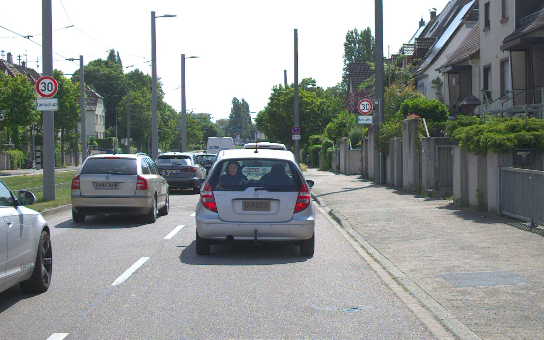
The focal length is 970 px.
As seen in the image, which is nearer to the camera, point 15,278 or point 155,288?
point 15,278

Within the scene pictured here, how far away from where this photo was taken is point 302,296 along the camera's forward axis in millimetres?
10473

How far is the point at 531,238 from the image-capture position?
1583cm

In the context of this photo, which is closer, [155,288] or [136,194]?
[155,288]

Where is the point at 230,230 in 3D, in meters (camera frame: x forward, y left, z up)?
(13.39, 0.54, -0.88)

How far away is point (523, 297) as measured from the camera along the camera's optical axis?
10.1 m

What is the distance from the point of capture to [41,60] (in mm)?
26073

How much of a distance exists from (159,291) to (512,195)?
10.9m

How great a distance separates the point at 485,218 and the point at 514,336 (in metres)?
12.2

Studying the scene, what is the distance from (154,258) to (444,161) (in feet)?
50.9

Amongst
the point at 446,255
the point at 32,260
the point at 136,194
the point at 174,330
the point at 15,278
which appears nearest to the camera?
the point at 174,330

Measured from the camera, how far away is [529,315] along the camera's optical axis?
9.06 m

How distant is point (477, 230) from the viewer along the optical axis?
58.0 feet

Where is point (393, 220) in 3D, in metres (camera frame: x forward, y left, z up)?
(20.52, -2.60, -1.12)

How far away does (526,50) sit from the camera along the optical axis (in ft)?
112

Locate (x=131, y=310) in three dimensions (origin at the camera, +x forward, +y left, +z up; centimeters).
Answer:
(933, 133, -137)

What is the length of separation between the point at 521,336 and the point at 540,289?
259cm

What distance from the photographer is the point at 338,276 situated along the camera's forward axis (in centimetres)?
1204

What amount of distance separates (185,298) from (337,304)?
158cm

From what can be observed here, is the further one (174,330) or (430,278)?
(430,278)

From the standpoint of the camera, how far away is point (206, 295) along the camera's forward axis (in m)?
10.4

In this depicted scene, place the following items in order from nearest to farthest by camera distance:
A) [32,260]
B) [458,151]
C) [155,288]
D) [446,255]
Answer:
[32,260] → [155,288] → [446,255] → [458,151]

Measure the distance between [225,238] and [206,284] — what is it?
2.34 meters
